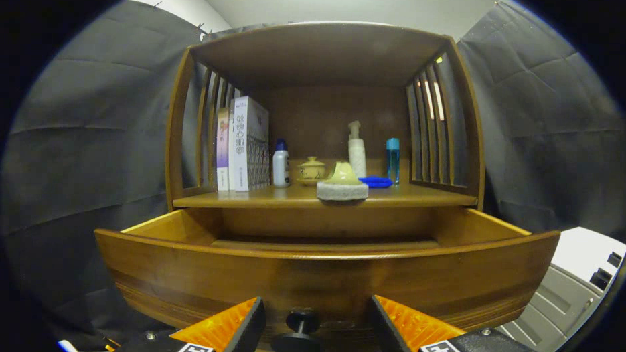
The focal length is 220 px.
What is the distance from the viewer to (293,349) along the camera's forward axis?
9.3 cm

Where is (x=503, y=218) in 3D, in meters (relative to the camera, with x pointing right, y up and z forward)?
(0.955, -0.190, 0.763)

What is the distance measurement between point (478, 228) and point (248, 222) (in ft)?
1.492

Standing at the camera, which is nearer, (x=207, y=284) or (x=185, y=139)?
(x=207, y=284)

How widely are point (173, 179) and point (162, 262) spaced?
24.1 cm

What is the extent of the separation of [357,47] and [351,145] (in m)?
0.295

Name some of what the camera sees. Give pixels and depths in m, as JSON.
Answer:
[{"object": "pulled-out drawer", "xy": [323, 280], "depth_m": 0.129}, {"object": "countertop", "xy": [282, 197], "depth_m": 0.352}, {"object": "sponge", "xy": [342, 185], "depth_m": 0.298}, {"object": "dark knob", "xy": [297, 338], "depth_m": 0.094}]

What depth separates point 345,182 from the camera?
301 millimetres

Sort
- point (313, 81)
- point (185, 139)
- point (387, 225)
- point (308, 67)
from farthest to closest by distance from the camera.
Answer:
1. point (185, 139)
2. point (313, 81)
3. point (308, 67)
4. point (387, 225)

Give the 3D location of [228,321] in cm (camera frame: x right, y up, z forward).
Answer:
(-5.1, -9.5, 9.4)

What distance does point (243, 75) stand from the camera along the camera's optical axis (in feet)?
1.772

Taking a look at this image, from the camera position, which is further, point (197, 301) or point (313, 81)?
point (313, 81)

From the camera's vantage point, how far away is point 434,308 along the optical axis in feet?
0.398

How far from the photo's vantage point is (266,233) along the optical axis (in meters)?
0.470

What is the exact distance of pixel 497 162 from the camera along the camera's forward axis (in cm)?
82.7

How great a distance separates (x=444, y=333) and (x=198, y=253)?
170 millimetres

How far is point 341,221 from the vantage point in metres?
0.452

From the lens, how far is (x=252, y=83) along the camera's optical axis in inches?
23.80
